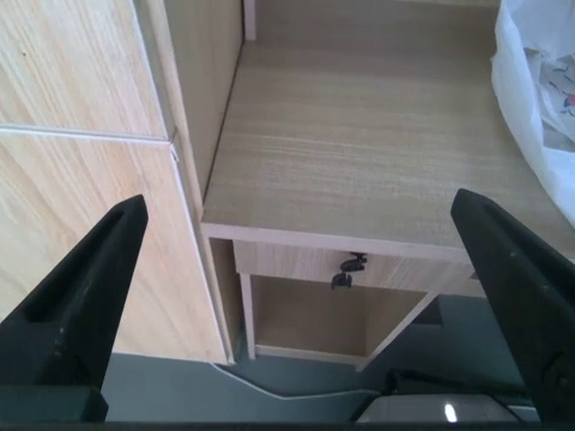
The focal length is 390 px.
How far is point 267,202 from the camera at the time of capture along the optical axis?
42.6 cm

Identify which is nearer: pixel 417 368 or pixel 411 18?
pixel 411 18

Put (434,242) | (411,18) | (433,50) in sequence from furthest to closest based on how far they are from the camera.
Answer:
(411,18), (433,50), (434,242)

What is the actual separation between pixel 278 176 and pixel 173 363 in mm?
764

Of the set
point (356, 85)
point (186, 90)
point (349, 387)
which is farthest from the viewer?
point (349, 387)

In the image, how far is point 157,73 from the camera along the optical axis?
0.272 m

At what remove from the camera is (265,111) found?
50.6cm

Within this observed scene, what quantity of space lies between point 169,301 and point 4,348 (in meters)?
0.572

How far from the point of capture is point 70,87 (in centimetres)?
27.7

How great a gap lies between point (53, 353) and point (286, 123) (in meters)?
0.450

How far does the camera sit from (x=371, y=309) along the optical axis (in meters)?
0.917

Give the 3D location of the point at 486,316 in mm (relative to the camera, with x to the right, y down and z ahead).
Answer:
(559, 286, 1144)

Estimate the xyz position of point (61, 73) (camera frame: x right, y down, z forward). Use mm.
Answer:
(-157, -99, 267)

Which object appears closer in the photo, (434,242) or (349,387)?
(434,242)

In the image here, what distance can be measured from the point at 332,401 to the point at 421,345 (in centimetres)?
28.7

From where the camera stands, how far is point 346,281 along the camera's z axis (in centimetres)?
46.8

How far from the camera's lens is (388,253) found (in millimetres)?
427

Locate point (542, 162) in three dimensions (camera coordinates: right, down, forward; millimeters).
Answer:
(242, -51, 393)

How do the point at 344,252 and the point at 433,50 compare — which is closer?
the point at 344,252

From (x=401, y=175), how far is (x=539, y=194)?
15.5 cm

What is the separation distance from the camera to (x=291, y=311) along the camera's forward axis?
973 millimetres

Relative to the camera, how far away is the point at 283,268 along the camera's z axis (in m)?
0.513

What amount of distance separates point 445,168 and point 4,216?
513 millimetres
